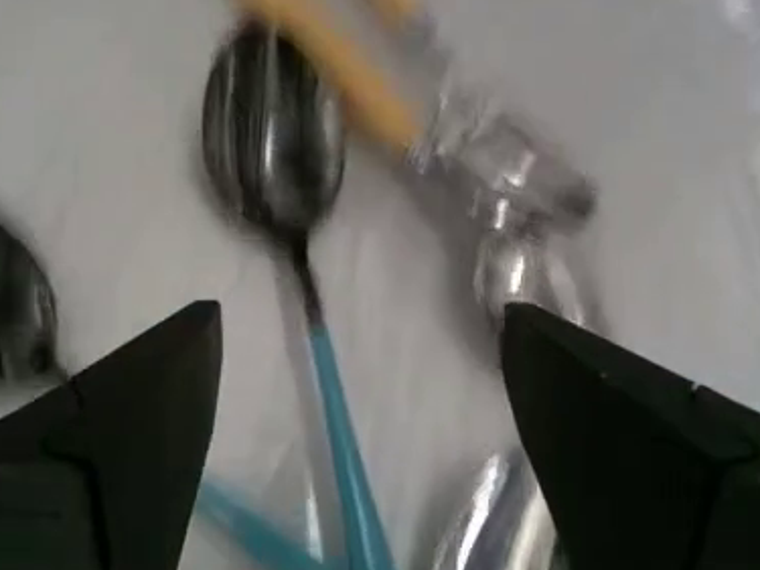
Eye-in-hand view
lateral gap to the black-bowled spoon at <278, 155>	0.017 m to the left
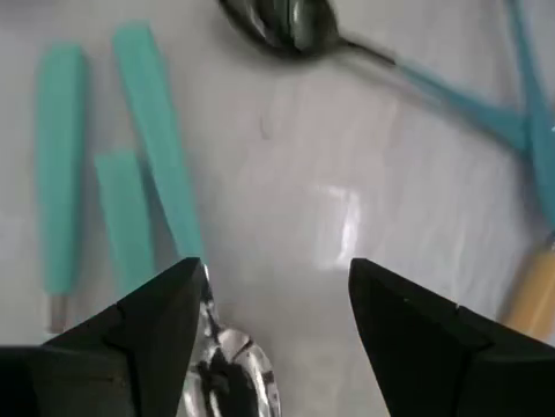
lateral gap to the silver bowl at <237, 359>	0.012 m to the left
